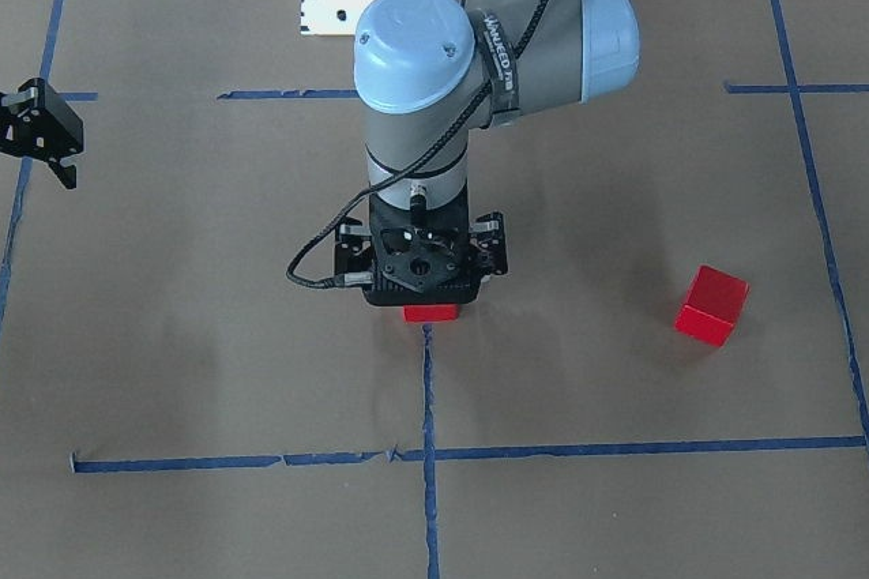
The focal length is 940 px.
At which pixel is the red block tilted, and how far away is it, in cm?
(710, 312), 84.9 cm
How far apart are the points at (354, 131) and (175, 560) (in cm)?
45.9
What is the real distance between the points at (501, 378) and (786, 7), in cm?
56.0
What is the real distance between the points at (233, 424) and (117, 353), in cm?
12.9
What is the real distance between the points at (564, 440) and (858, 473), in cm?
26.7
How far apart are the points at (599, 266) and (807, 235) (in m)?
0.216
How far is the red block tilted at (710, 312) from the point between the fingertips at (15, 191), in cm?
59.4
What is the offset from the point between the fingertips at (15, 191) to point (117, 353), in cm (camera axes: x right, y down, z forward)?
4.0, 13.1, 10.6
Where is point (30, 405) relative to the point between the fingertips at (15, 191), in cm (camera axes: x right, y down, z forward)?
-3.1, 17.7, 8.7
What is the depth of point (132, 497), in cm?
81.2
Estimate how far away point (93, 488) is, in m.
0.811
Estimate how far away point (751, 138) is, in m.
0.995
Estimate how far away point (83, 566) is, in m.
0.782
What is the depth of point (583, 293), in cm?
91.2
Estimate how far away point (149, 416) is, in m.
0.842
